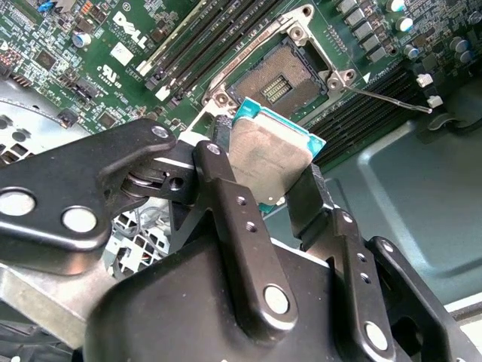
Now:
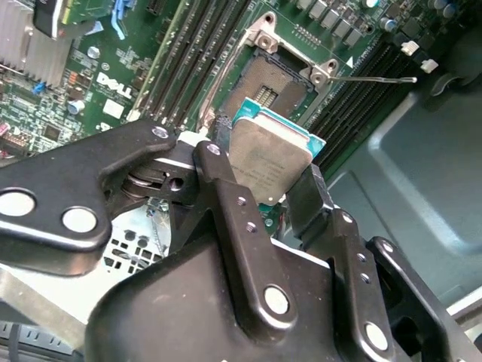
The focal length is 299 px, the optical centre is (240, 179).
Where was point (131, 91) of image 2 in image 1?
[146, 41]
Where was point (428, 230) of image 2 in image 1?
[399, 248]
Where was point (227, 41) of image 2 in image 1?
[260, 21]
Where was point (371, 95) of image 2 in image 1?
[376, 113]
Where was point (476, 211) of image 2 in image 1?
[446, 241]
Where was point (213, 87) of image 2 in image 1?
[232, 63]
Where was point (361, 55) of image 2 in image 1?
[378, 73]
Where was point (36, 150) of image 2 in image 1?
[22, 73]
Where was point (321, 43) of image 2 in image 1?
[347, 51]
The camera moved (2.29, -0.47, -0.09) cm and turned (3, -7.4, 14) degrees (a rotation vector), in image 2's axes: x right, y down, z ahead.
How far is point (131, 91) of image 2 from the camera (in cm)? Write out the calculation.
Match in image 1: (146, 41)
Lens distortion: small
Corrected for the turn = (146, 41) rotated by (-3, 7.4, -14) degrees = (161, 85)
Shift in x = 161 - 131 = 30 px
Pixels from centre = 161 - 240 = -79 px
Depth = (focal length * move right - pixels from centre * move ahead) / shift = (299 * 2.29 - (-79) * (-0.09)) / 30 = (684.71 - 7.11) / 30 = 677.6 / 30 = 22.6 cm
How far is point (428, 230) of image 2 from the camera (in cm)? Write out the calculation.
Match in image 1: (399, 248)
Lens distortion: small
Corrected for the turn = (399, 248) rotated by (-3, 7.4, -14) degrees = (470, 222)
Shift in x = 470 - 428 = 42 px
Pixels from centre = 470 - 240 = 230 px
Depth = (focal length * move right - pixels from centre * move ahead) / shift = (299 * 2.29 - 230 * (-0.09)) / 42 = (684.71 - (-20.7)) / 42 = 705.41 / 42 = 16.8 cm
